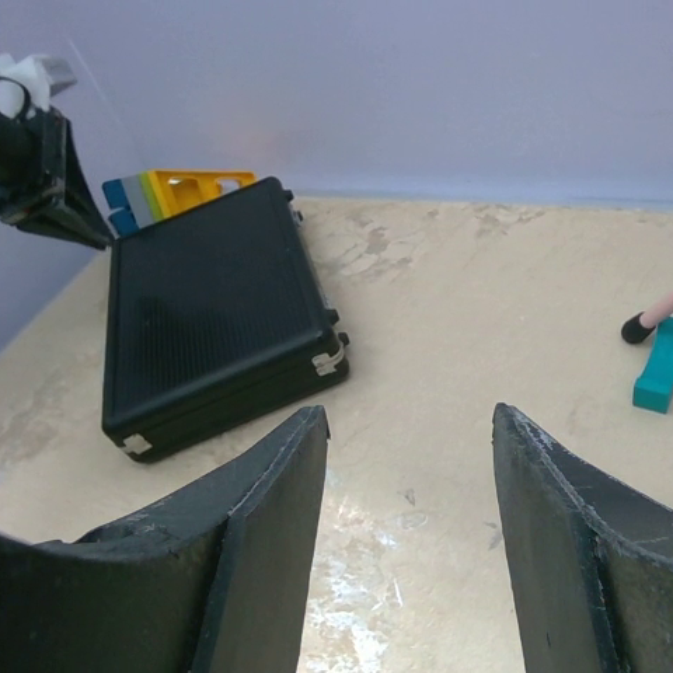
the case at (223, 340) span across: 0.204 m.
